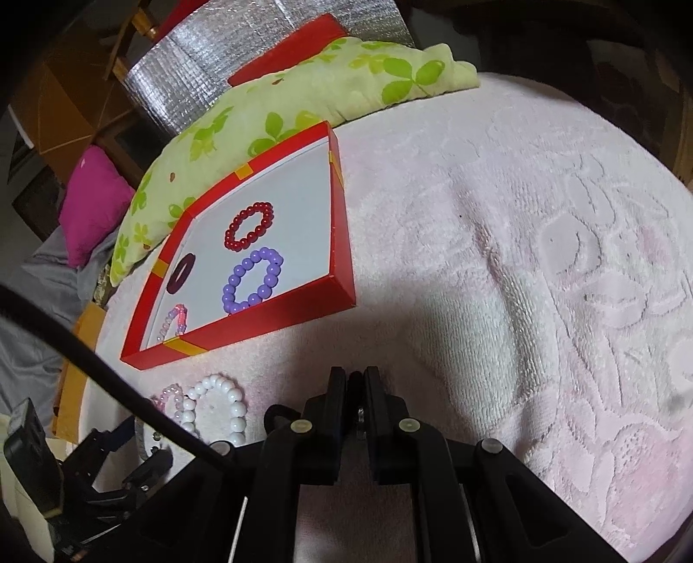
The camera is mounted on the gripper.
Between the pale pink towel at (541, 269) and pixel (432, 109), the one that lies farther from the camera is pixel (432, 109).
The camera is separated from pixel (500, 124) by two hundred two millimetres.
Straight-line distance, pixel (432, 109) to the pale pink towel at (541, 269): two hundred eighty-two millimetres.
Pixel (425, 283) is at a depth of one hundred forty-three millimetres.
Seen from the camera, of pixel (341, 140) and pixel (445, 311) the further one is pixel (341, 140).
